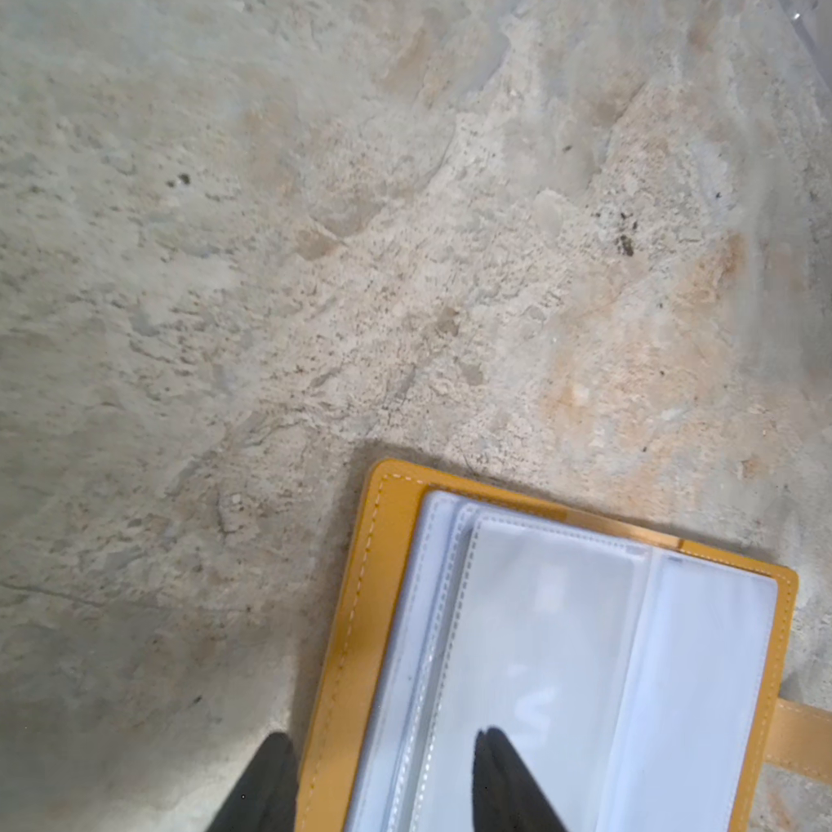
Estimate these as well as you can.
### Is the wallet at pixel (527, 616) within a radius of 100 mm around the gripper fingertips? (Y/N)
Y

